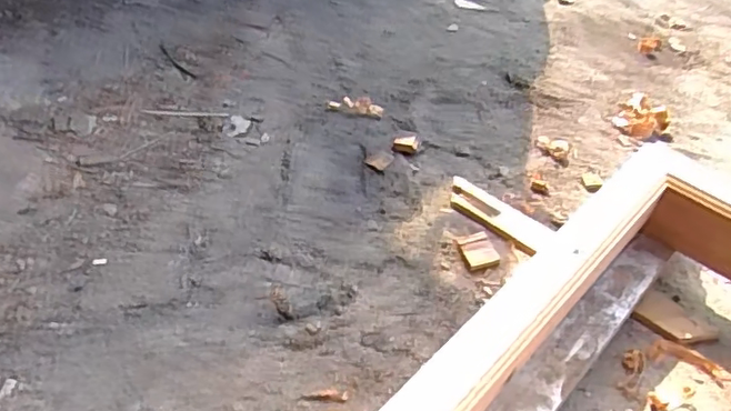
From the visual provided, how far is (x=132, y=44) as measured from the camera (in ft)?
4.185

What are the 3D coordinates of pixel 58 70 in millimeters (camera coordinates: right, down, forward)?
(-570, -251, 1180)

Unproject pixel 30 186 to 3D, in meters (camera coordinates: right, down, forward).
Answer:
(-0.496, -0.029, 0.943)

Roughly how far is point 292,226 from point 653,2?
130.3 centimetres

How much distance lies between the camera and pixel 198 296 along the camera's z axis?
0.827 m

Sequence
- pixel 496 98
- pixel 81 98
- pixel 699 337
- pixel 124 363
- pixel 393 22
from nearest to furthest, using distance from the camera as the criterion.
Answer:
pixel 124 363 < pixel 699 337 < pixel 81 98 < pixel 496 98 < pixel 393 22

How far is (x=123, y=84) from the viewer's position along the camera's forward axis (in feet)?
3.861

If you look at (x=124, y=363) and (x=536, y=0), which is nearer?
(x=124, y=363)

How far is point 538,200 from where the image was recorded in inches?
40.47

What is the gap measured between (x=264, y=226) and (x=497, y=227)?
0.348 m

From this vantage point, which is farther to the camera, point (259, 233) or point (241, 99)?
point (241, 99)

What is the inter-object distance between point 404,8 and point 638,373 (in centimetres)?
104.7

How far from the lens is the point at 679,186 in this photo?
31.38 inches

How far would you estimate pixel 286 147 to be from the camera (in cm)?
108.6

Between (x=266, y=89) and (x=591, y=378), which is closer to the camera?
(x=591, y=378)

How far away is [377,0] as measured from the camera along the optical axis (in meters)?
1.534

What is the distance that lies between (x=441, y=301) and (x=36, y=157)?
26.08 inches

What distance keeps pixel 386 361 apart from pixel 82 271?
416 millimetres

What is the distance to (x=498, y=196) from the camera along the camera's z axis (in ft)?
3.324

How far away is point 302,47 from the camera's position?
4.370 feet

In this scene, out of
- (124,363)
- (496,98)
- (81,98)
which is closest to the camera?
(124,363)

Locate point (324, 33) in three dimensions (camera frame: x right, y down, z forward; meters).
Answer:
(-0.088, -0.373, 1.382)

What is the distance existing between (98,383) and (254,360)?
0.177 metres
